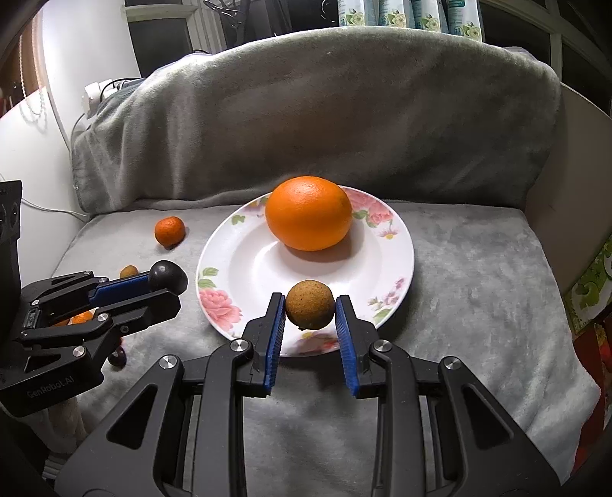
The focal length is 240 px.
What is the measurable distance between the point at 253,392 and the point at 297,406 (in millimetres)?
82

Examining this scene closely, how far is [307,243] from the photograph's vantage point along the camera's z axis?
191mm

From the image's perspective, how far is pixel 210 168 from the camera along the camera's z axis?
0.903ft

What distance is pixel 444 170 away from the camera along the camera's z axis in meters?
0.216

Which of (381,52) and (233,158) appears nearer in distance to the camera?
(381,52)

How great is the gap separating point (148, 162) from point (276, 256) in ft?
0.842

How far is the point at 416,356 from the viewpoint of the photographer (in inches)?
5.32

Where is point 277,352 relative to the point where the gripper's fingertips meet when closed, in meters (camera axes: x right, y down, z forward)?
(-0.013, 0.008, -0.043)

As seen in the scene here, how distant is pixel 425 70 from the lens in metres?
0.150

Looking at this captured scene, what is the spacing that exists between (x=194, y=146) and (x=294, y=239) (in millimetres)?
181

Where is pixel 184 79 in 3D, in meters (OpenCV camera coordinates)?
(-0.139, -0.183, 0.192)

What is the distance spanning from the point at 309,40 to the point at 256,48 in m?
0.053

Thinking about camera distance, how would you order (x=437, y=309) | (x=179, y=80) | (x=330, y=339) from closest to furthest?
(x=330, y=339), (x=437, y=309), (x=179, y=80)

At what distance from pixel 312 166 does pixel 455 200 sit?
0.174 metres

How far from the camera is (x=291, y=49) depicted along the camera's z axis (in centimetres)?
16.4

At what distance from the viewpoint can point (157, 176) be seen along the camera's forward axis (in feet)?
1.018

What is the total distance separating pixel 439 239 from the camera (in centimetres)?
20.1

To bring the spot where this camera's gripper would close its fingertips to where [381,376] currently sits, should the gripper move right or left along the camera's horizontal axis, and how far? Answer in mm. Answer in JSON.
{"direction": "right", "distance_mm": 24}

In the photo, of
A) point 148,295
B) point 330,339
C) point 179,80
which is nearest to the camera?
point 148,295

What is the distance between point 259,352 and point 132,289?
0.109 metres

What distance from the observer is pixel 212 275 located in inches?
7.36

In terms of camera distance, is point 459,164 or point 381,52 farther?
point 459,164

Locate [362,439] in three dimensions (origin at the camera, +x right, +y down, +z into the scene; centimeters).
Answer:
(3.2, 11.8, 10.0)

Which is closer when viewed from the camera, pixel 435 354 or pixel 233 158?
pixel 435 354

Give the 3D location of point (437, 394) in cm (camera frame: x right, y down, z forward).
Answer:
(4.5, 5.3, 6.0)

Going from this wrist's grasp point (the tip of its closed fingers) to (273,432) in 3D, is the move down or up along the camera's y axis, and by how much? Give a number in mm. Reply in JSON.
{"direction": "down", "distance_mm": 84}

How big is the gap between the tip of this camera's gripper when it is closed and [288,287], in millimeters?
65
